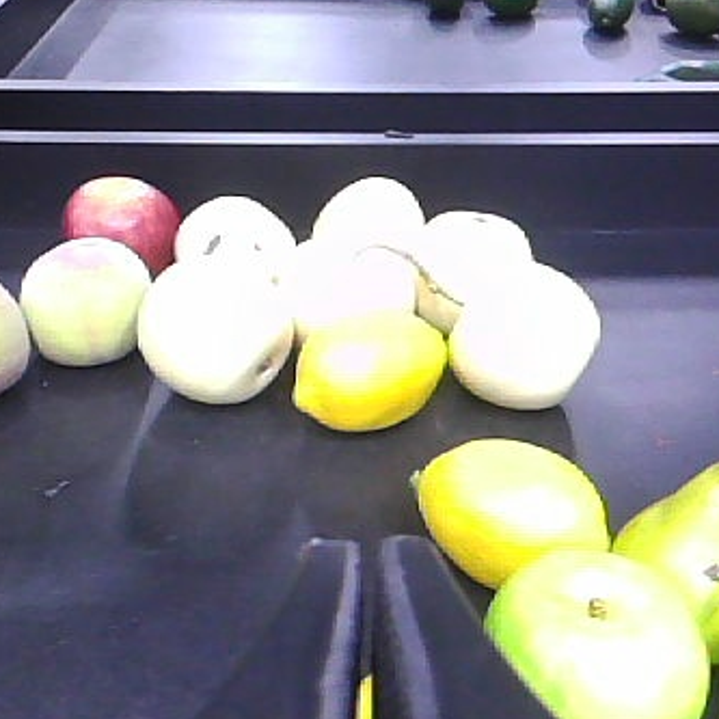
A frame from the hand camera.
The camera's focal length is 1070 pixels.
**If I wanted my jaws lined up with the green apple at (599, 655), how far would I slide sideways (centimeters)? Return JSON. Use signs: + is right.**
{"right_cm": 8.2}

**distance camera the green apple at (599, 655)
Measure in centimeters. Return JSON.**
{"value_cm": 36.4}

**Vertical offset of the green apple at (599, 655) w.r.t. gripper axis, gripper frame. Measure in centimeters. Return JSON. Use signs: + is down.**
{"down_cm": 15.5}

